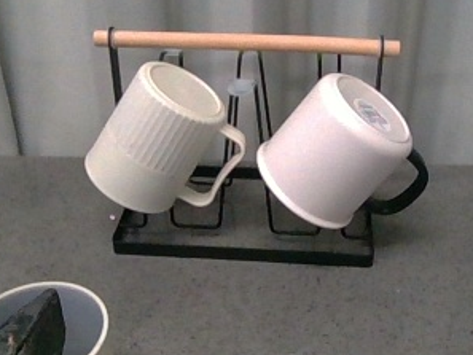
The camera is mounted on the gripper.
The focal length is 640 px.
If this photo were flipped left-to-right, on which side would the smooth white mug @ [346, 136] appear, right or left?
Left.
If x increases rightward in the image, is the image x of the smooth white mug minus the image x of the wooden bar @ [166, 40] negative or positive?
Positive.
